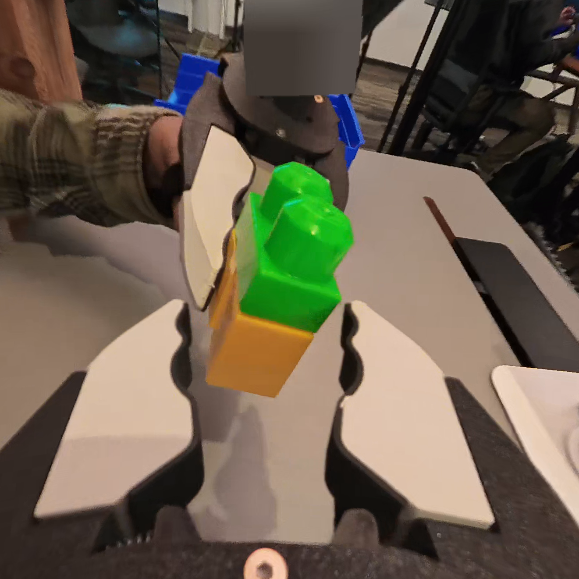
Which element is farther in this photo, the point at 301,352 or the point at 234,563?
the point at 301,352

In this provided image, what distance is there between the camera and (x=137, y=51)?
2.05m

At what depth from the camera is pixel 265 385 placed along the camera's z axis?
14.7 cm

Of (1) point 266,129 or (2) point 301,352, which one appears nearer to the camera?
(2) point 301,352

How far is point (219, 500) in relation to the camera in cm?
24.1

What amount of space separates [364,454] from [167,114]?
0.28 meters

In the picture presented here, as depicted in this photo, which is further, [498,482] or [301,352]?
[301,352]

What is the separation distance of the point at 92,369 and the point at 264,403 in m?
0.24

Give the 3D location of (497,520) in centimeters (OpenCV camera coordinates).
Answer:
(3.5, 4.0, 5.8)

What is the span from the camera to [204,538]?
22.2 centimetres

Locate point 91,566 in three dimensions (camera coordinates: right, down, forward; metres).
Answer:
(-0.028, 0.039, 0.043)

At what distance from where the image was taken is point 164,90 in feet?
9.03

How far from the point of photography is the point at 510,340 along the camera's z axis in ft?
1.52

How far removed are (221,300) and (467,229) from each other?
0.59 m

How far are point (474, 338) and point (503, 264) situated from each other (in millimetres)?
203

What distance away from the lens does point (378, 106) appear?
146.11 inches

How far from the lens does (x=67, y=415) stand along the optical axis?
2.83 inches
